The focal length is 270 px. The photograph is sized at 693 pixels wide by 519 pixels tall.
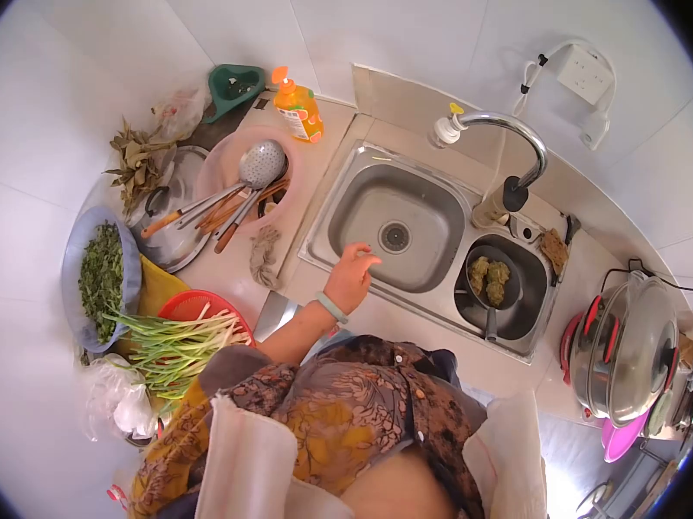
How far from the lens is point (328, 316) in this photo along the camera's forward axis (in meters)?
0.43

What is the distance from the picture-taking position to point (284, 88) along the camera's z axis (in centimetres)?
49.4

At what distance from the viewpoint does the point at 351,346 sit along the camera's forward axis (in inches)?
18.74

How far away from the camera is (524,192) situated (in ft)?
1.42

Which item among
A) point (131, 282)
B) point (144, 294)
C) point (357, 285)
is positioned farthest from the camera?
point (144, 294)

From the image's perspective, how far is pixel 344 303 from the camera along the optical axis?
441mm

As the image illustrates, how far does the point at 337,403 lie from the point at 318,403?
0.02m

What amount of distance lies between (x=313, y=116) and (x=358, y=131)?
0.537 ft

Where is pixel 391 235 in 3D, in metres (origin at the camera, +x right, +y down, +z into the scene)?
(0.141, -0.075, 0.829)

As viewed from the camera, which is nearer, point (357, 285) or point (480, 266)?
point (357, 285)

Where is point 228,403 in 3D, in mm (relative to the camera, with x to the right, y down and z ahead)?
(-78, 99, 148)

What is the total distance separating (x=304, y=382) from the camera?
0.26 metres

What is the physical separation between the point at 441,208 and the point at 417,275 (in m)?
0.23

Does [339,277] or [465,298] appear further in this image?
[465,298]

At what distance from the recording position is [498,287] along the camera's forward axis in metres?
0.66

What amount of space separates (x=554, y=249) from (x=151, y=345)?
113.6 centimetres

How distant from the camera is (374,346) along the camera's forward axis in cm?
43.7

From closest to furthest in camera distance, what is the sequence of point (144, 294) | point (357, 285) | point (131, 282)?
1. point (357, 285)
2. point (131, 282)
3. point (144, 294)

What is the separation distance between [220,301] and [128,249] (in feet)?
1.06

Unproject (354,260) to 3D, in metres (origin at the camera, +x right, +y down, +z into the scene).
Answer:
(0.013, 0.002, 0.448)

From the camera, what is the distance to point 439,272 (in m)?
0.76

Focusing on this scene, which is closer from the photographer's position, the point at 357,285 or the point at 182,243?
the point at 357,285

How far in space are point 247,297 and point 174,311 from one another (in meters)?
0.23
